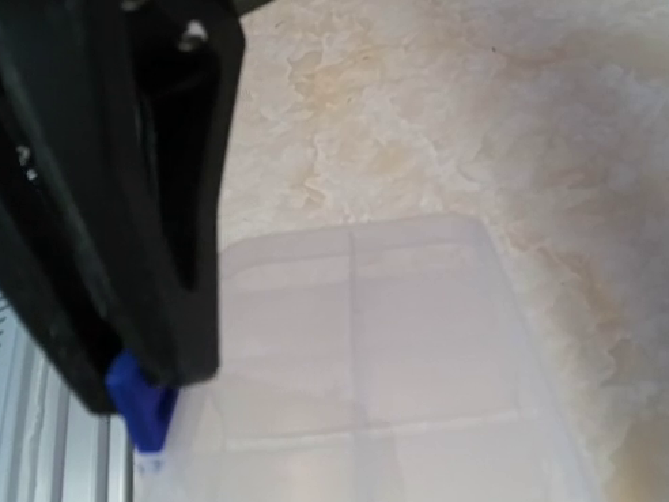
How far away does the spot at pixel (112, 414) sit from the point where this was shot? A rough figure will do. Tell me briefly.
Approximately 11 centimetres.
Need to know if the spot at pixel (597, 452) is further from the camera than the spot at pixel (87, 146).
yes
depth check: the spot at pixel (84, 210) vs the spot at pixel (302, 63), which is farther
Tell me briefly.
That's the spot at pixel (302, 63).
